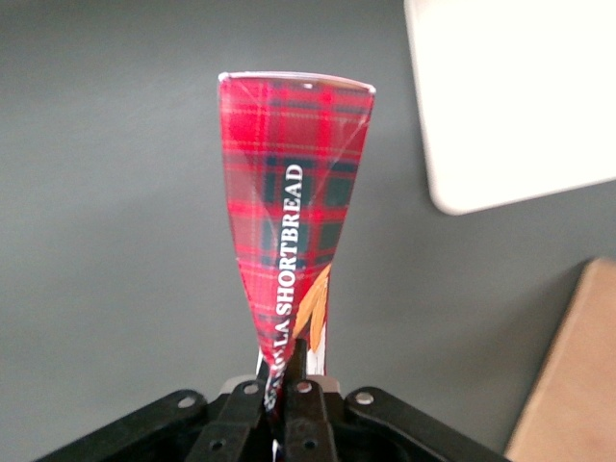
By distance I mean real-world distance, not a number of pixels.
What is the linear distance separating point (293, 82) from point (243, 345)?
0.44 meters

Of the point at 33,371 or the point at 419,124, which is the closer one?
the point at 419,124

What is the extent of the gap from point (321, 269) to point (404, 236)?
36.0 centimetres

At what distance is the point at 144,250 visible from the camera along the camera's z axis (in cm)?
44.4

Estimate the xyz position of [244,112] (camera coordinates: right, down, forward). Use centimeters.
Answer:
(-1.7, -3.2, 9.6)

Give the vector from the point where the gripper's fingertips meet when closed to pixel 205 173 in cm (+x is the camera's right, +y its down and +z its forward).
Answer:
(-10.7, -12.3, 25.8)

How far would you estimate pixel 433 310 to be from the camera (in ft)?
1.58

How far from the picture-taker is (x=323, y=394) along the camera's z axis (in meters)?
0.12

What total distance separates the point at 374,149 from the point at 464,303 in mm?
231

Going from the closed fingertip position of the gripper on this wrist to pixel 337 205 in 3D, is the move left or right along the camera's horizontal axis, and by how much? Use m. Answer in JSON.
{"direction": "right", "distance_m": 0.020}

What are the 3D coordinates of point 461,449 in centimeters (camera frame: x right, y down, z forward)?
(3.5, 5.0, 8.7)

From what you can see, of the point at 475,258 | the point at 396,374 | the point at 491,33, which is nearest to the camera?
the point at 491,33

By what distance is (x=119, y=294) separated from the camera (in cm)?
45.8

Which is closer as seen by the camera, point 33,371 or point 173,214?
point 173,214

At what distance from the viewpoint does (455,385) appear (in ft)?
1.69

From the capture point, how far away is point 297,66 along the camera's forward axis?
1.299 feet

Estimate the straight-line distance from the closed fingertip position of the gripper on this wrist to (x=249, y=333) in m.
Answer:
0.33

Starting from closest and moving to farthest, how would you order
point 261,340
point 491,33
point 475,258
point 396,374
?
point 261,340 → point 491,33 → point 475,258 → point 396,374

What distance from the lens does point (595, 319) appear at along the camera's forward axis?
1.446 ft

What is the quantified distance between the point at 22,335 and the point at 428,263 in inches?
20.36

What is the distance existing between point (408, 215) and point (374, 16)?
21.7 centimetres

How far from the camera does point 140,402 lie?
50.1 centimetres

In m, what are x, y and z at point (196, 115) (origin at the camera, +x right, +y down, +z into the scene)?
(-0.124, -0.131, 0.404)

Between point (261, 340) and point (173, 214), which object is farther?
point (173, 214)

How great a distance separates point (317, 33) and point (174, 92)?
16.3 centimetres

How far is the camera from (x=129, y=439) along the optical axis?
3.65 inches

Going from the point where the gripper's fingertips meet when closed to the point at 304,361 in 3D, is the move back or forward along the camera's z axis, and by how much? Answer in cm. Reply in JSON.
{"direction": "back", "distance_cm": 2.5}
